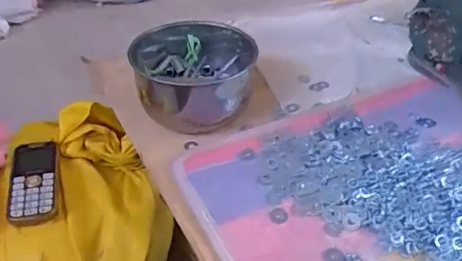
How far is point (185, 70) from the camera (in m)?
0.600
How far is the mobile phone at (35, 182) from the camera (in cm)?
60.0
